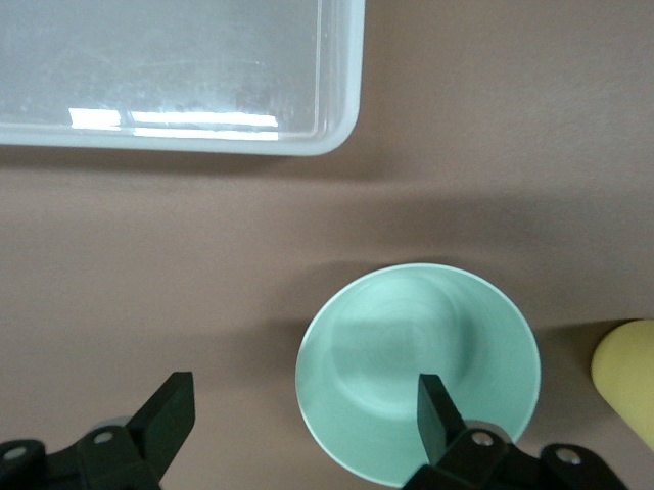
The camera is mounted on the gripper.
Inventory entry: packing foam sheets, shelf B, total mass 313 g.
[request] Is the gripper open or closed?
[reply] The gripper is open, with a clear gap between its two fingers.
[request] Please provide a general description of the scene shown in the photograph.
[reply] The photograph shows a plain brownish surface viewed from above, with a translucent plastic container at the upper left and a pale green round vessel at the lower centre right. A yellow object with a rounded end is partly visible at the right edge. Two black gripper fingers extend into view from the bottom.
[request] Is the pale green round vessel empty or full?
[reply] It appears empty.
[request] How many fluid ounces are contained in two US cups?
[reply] Two US cups contain 16 US fluid ounces.
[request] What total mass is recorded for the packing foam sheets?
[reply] 313 g
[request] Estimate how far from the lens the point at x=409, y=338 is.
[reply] ~0.235 m
